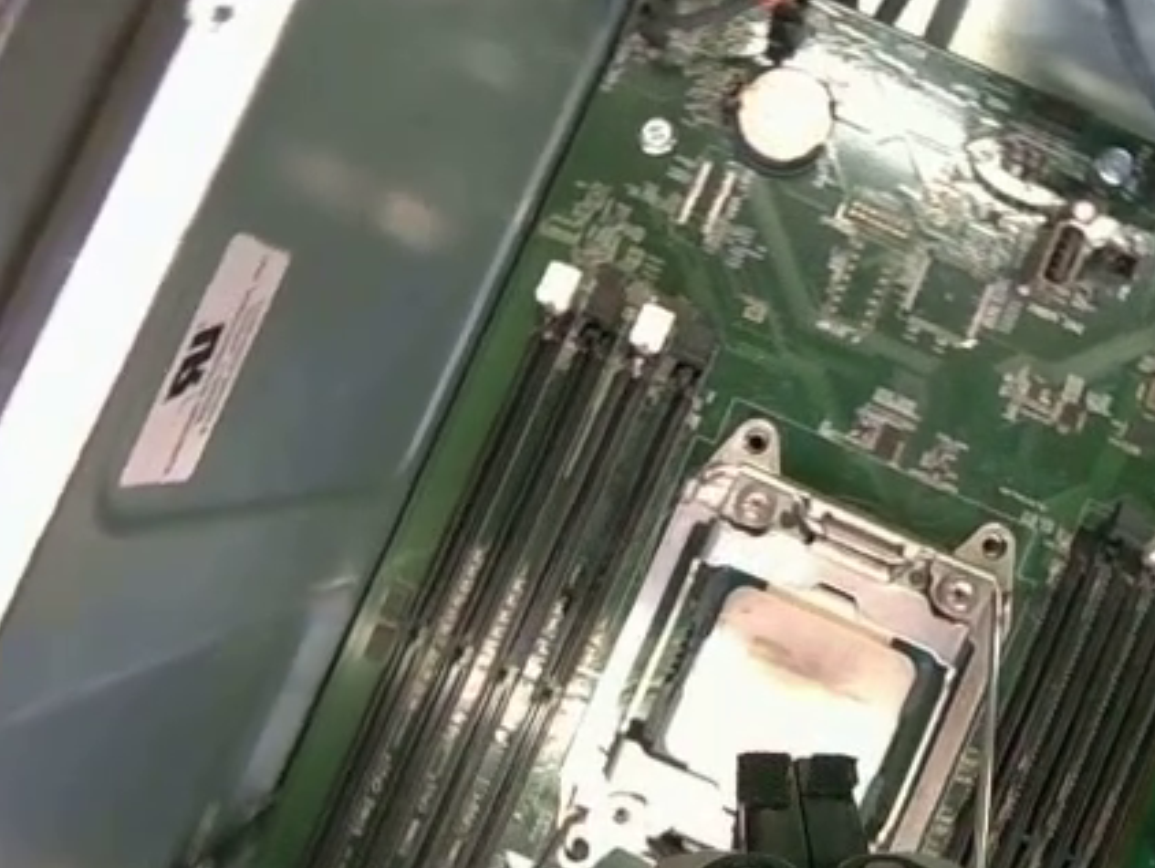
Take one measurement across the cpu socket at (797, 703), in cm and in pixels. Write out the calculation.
True span ~ 7.8 cm
Edge pixels: (621, 626), (957, 774)
Span in pixels = sqrt((957 - 621)**2 + (774 - 626)**2) = 367 px
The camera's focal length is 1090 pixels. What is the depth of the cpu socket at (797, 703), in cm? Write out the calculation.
Distance = focal length * true span / span in pixels = 1090 * 7.8 / 367 = 23.2 cm
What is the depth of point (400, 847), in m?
0.225
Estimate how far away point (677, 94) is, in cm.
23.7
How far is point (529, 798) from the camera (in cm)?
22.8
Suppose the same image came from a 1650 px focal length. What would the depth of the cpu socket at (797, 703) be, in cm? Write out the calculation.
Distance = focal length * true span / span in pixels = 1650 * 7.8 / 367 = 35.1 cm
